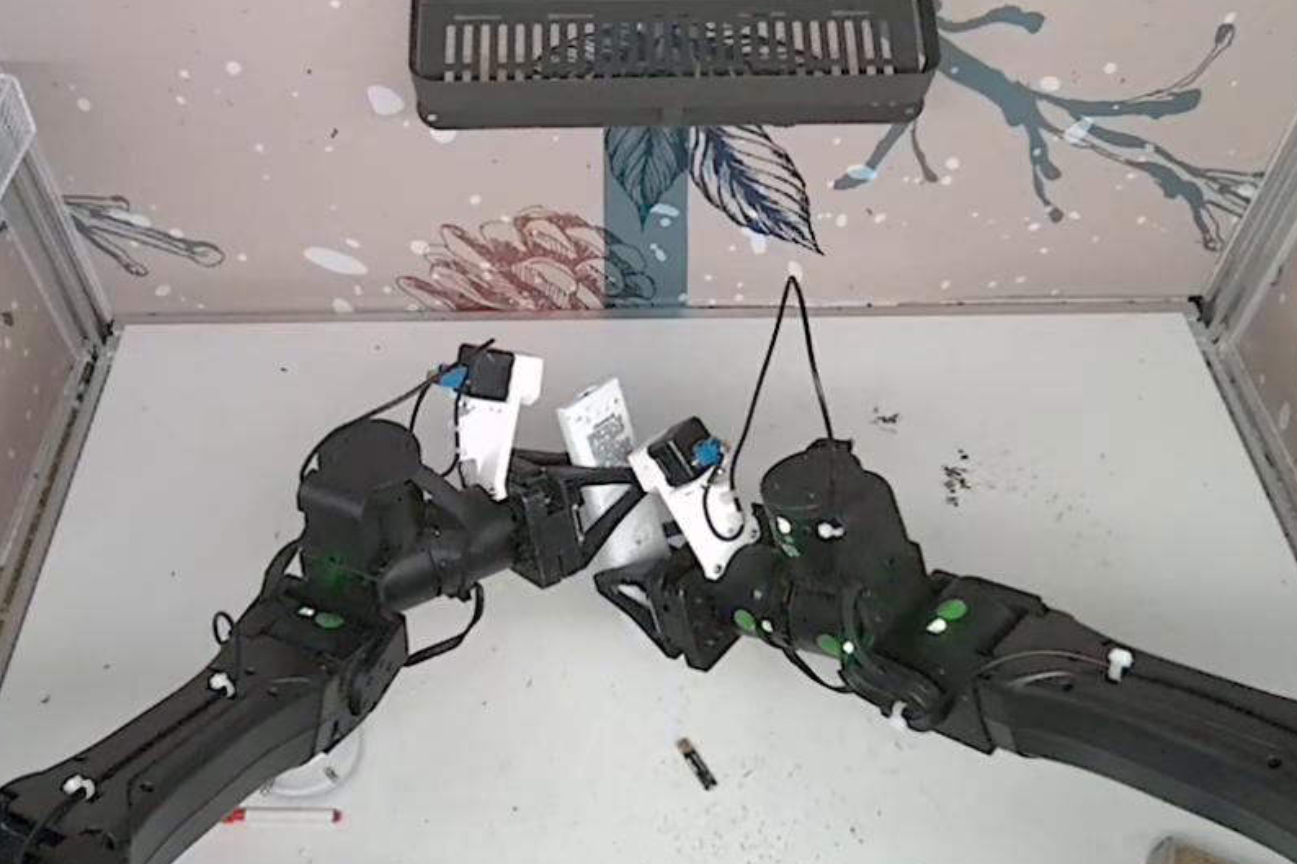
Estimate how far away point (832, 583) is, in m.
0.635
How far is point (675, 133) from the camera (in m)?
1.147
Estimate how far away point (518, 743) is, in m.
0.941
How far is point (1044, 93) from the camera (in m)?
1.108
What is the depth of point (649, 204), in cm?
120.7
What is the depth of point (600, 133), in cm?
114.0
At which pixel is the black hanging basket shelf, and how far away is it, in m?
(503, 33), 0.978 m
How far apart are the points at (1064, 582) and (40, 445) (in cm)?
100.5
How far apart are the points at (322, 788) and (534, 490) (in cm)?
34.8
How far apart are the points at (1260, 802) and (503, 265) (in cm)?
90.8
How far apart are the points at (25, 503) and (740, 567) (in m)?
0.796
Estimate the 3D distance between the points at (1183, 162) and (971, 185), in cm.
20.0
